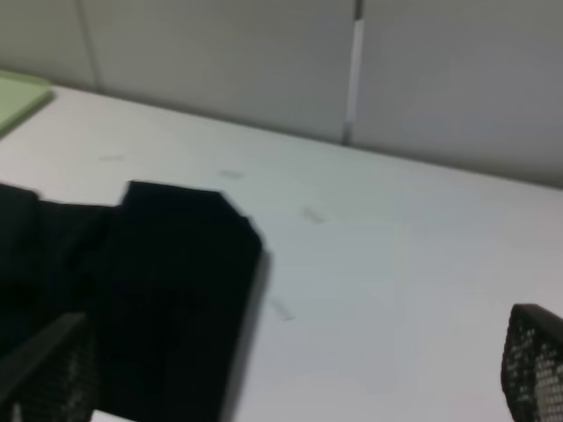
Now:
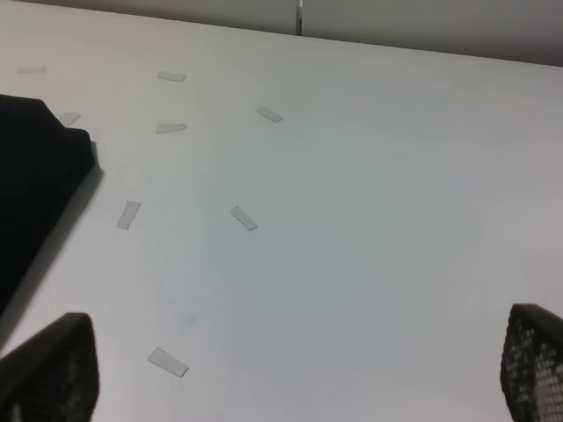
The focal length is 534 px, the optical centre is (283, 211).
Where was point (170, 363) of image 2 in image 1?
out of view
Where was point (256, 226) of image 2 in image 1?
[272, 320]
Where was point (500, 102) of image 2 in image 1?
[507, 229]
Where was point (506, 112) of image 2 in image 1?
[511, 239]
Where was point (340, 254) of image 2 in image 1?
[345, 356]
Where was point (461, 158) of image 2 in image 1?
[465, 278]
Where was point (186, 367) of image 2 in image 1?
out of view
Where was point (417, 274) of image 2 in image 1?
[413, 384]
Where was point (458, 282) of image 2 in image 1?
[451, 396]
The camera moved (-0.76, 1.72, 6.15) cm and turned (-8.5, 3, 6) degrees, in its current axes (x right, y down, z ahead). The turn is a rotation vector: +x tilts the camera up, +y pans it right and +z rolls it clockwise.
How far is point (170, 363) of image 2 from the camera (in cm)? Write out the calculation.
Match in image 1: out of view, so can't triangulate
Depth by eye ≈ 36.5 cm
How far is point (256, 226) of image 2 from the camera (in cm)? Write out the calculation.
Match in image 1: (272, 320)
Lens distortion: small
Corrected for the turn = (272, 320) rotated by (8.5, -3, -6) degrees = (252, 242)
Disparity in y = 242 − 226 = 16 px
Pixels from centre = 242 − 211 = 31 px
Depth = (focal length × move down − pixels from centre × move ahead) / disparity = (534 × 1.72 − 31 × 6.15) / 16 = (918.48 − 190.65) / 16 = 727.83 / 16 = 45.5 cm
